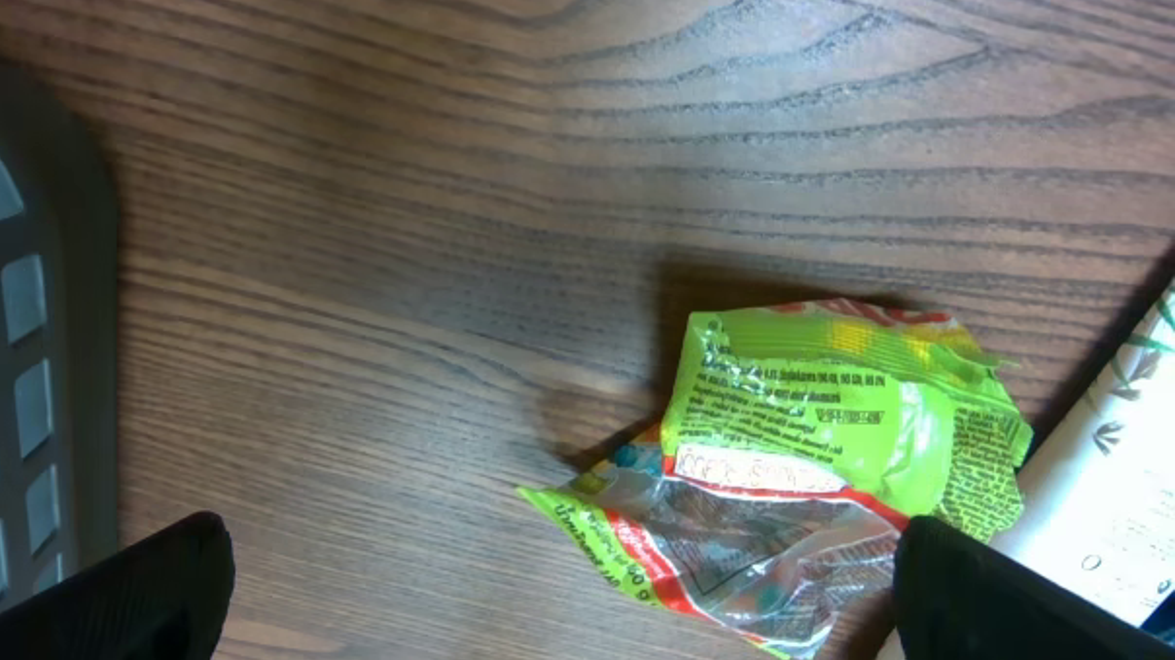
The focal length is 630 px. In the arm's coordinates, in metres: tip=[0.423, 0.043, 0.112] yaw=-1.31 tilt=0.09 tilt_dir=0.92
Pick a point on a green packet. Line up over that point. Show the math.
Green packet: pixel (845, 429)
Where the gripper would land: (572, 291)
Offset right in the picture: about 0.071 m
Offset up in the picture: about -0.016 m
Picture right, in the arm's axes = (cos(yaw), sin(yaw)) = (cos(-1.31), sin(-1.31)) = (0.258, -0.966)
Picture up, in the arm's axes = (-sin(yaw), cos(yaw)) = (0.966, 0.258)
Move = offset right * picture right + offset up * picture up = 0.071 * (0.258, -0.966) + (-0.016) * (0.966, 0.258) = (0.003, -0.073) m
New position = tip + move = (0.423, 0.043) + (0.003, -0.073) = (0.426, -0.030) m
Distance to move = sqrt(0.003^2 + (-0.073)^2) = 0.073 m
Lined up before the move (within 0.02 m)? 0.073 >= 0.02, so no
